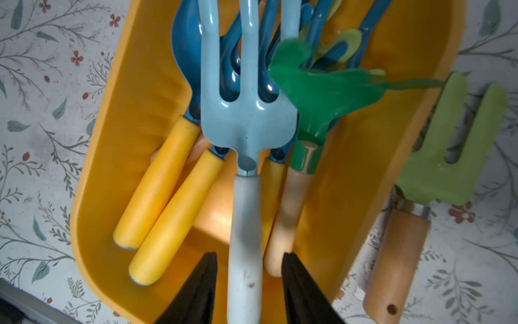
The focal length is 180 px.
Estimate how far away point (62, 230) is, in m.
0.204
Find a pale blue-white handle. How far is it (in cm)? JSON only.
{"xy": [245, 252], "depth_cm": 11.8}
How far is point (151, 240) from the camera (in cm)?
13.4
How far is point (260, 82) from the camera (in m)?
0.118
